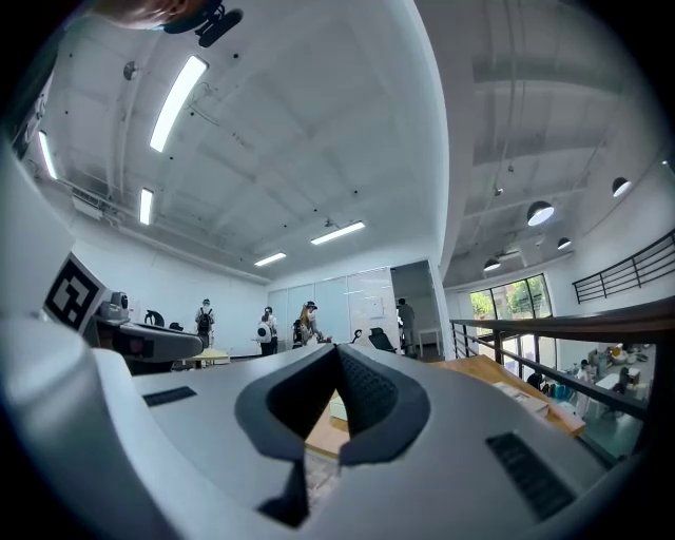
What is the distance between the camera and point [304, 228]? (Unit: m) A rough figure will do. 4.1 metres
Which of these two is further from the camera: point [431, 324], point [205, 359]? point [431, 324]
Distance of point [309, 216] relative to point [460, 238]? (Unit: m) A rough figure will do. 4.5 metres
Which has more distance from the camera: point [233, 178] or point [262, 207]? point [262, 207]
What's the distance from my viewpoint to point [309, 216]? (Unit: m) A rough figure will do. 3.8 metres
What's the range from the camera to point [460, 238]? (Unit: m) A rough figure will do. 4.1 metres
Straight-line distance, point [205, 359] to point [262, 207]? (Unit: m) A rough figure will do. 3.2 metres
